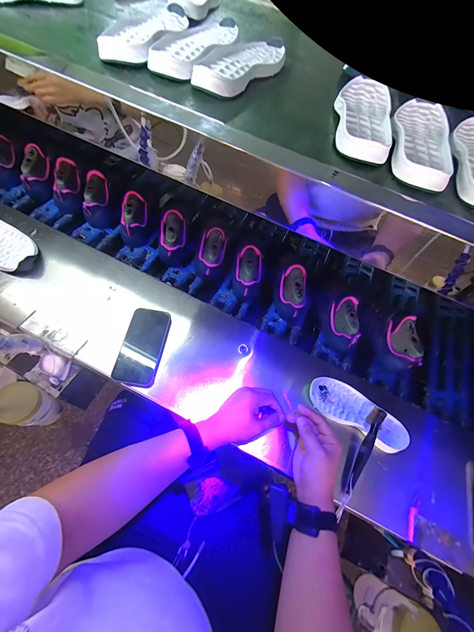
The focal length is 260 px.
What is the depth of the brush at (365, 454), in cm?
47.9
